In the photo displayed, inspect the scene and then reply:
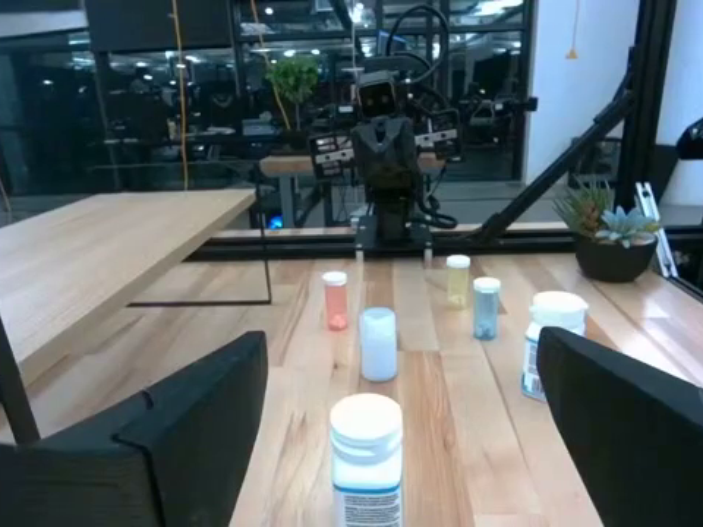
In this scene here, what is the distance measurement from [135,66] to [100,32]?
0.295m

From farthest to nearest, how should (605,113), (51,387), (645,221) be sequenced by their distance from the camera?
1. (605,113)
2. (645,221)
3. (51,387)

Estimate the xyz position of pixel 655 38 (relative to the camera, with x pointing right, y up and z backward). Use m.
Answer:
(0.410, 0.303, -0.631)

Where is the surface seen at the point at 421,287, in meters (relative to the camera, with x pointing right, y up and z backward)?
(0.093, -0.032, -0.635)

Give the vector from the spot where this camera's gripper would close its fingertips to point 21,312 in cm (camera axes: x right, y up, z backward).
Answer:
(-18.4, -0.5, -13.8)

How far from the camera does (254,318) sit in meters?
0.570

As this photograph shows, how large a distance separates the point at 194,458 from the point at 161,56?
3519 millimetres

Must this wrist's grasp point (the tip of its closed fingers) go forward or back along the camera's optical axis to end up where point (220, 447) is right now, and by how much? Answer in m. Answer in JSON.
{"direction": "back", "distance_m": 0.029}

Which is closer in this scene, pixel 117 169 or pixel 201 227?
pixel 201 227

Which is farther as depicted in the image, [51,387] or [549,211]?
[549,211]

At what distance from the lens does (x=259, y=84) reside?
3.111 m

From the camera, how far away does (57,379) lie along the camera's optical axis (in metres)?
0.458

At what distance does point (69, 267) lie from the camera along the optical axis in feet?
1.036

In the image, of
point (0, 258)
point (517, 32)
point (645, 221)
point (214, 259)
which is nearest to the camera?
point (0, 258)

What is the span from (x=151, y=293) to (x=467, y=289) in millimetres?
427

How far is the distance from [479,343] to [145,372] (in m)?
0.334

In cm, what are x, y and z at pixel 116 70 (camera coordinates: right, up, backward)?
(-154.1, 126.3, -312.4)

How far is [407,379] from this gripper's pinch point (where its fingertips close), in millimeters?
333

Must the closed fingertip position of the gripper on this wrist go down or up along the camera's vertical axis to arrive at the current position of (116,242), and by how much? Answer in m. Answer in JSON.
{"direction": "up", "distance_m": 0.037}

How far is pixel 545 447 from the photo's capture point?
33.8cm

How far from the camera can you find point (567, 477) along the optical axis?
1.019 ft

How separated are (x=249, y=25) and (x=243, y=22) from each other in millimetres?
46

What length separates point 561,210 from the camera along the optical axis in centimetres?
65.4

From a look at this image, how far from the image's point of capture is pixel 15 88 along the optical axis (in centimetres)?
322.4

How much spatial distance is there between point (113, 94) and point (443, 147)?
10.646ft

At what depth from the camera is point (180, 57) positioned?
3.050 meters

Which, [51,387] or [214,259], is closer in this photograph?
[51,387]
